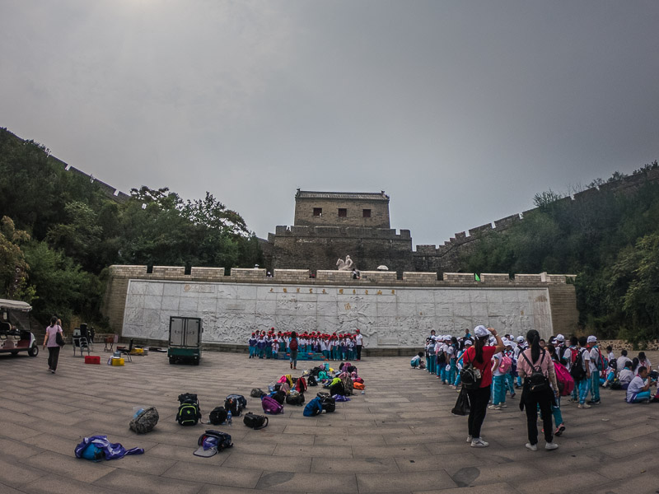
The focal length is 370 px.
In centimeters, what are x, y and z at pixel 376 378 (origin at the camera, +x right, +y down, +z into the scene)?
(143, 397, 1125)

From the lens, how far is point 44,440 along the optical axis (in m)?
4.60

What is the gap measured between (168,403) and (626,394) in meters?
9.70

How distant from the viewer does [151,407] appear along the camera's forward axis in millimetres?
5375

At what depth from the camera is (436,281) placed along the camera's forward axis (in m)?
20.1

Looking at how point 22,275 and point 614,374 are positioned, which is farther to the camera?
point 22,275

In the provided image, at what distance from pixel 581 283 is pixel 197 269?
68.1 feet

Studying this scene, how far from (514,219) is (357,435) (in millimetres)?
28398

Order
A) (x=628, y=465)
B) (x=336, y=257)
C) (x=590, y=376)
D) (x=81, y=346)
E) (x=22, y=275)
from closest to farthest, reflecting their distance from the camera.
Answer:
(x=628, y=465)
(x=590, y=376)
(x=81, y=346)
(x=22, y=275)
(x=336, y=257)

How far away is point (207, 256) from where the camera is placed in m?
24.2

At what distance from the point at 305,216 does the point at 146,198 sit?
45.7 ft

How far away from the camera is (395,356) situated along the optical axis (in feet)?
62.0

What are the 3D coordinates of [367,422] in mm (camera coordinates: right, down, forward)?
(625, 2868, 6066)

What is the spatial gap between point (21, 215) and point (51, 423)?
1979cm

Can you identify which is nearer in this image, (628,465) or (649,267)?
(628,465)

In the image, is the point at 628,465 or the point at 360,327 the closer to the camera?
the point at 628,465

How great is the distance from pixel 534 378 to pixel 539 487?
140 cm

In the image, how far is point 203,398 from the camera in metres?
7.32

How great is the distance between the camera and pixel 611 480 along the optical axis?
3756 millimetres

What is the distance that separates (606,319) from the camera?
60.3 feet

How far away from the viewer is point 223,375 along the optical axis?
35.0 ft

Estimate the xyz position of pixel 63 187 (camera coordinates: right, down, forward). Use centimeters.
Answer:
(-1653, -371, 2314)

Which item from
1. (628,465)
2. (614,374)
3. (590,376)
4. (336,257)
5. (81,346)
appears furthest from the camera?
(336,257)
